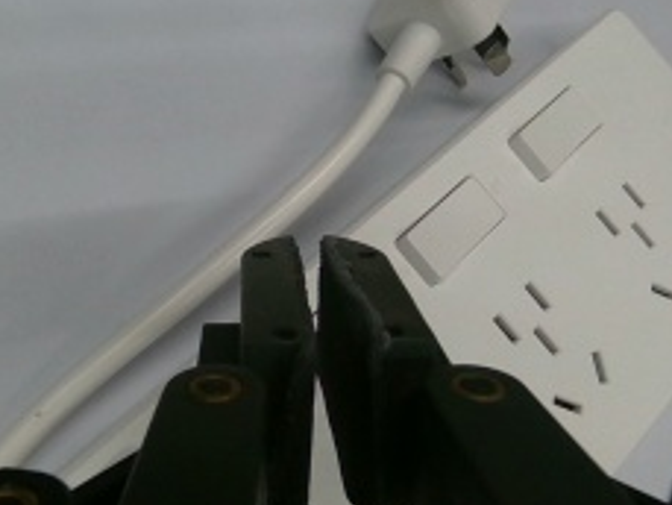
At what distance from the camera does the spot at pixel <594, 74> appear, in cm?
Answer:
18.8 cm
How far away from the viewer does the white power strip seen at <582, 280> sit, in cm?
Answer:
16.7 cm
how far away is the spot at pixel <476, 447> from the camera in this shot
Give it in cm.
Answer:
6.6 cm
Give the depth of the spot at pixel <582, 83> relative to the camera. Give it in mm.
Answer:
186 mm
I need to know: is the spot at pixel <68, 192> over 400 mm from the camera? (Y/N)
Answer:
N
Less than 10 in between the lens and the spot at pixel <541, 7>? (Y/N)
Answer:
Y
